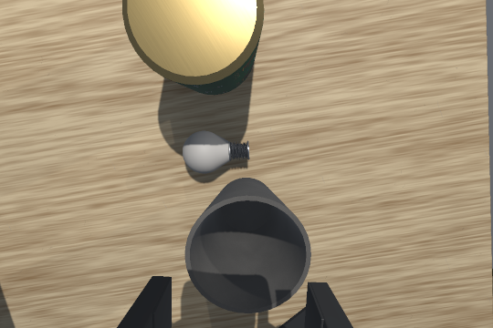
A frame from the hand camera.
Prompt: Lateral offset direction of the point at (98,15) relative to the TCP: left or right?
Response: Left

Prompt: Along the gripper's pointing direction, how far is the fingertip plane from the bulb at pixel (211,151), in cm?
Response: Roughly 13cm

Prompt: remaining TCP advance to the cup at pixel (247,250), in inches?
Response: Roughly 5in

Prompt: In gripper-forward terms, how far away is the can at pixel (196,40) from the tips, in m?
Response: Roughly 0.05m

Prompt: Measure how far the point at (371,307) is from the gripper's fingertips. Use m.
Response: Roughly 0.24m

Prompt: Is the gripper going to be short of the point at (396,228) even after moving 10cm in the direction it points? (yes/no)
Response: Yes

